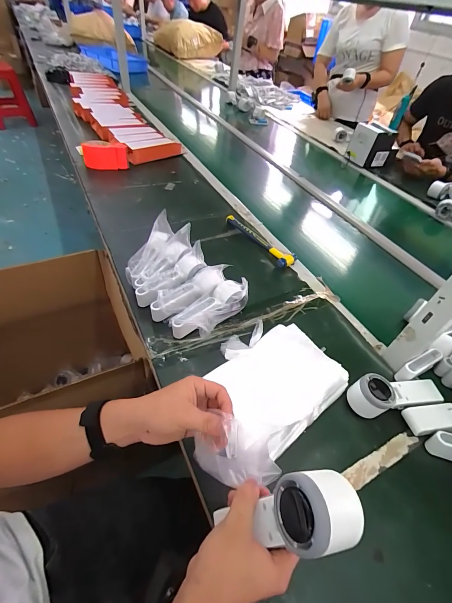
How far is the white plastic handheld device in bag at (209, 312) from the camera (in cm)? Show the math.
Opposite edges: (174, 337), (248, 284)
Actual span ≈ 18.2 cm
Span in pixels = √((248 − 174)² + (337 − 284)²) = 91 px
Focal length ≈ 290 px
Depth = focal length × actual span / span in pixels = 290 × 18.2 / 91 = 58.0 cm
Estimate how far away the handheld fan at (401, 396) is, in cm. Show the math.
Opposite edges: (347, 401), (433, 382)
Actual span ≈ 15.1 cm
Span in pixels = √((433 − 347)² + (401 − 382)²) = 88 px
Depth = focal length × actual span / span in pixels = 290 × 15.1 / 88 = 49.8 cm
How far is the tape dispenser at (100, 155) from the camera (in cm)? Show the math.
Opposite edges: (77, 149), (126, 149)
Actual span ≈ 16.5 cm
Span in pixels = 126 − 77 = 49 px
Depth = focal length × actual span / span in pixels = 290 × 16.5 / 49 = 97.7 cm
